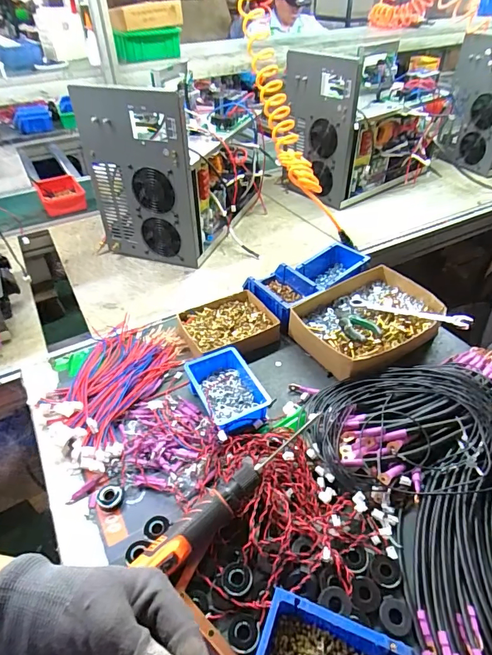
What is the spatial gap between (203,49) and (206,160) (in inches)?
25.30

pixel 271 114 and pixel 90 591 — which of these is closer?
pixel 90 591

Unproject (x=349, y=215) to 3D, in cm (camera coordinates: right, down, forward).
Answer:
(33.2, -36.1, 132.3)

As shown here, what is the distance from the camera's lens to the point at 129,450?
62.4 cm

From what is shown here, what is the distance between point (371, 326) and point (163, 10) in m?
1.010

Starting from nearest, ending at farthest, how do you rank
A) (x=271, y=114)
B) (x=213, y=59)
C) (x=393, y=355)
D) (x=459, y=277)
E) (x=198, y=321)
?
(x=393, y=355), (x=198, y=321), (x=271, y=114), (x=213, y=59), (x=459, y=277)

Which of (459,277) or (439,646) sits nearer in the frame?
(439,646)

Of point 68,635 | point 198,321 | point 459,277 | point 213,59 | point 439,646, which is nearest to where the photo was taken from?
point 68,635

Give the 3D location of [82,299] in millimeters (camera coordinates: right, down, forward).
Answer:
(-383, -65, 964)

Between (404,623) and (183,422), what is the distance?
1.258 ft

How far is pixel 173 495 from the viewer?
58.7 cm

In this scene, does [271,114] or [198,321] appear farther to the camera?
[271,114]

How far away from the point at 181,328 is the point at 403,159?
3.381 feet

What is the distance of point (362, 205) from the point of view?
4.430ft

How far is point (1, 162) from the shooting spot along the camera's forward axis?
167.0 cm

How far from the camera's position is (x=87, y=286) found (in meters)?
1.012

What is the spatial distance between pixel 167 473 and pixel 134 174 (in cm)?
67.6

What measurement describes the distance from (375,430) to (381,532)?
0.449 feet

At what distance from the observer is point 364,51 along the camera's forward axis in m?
1.259

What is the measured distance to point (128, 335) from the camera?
0.833 meters

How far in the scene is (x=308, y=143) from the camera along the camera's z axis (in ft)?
4.164

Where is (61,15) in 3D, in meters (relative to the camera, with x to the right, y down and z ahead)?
(-0.524, -0.887, 1.169)

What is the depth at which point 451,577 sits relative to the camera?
485mm
